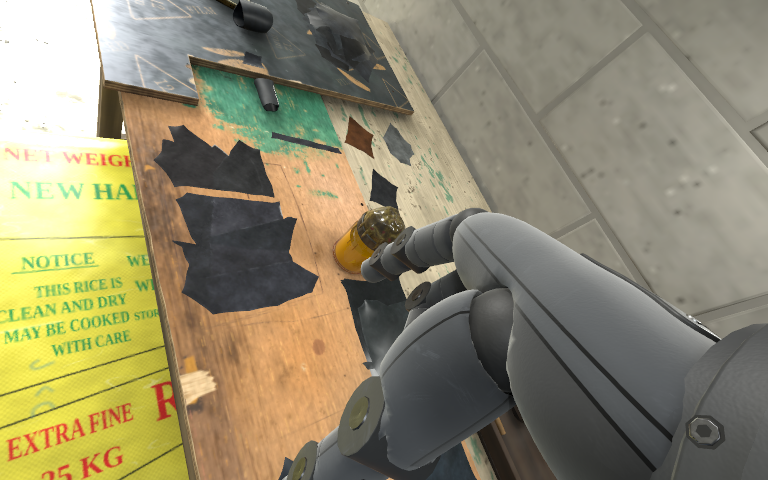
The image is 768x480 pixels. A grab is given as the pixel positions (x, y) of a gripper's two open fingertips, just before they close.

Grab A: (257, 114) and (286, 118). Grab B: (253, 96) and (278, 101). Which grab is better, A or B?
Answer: B

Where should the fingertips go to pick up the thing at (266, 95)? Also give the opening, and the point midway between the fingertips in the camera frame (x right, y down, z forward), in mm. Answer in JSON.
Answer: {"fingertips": [[250, 94], [279, 99]], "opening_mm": 46, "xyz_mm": [-178, -214, 544]}

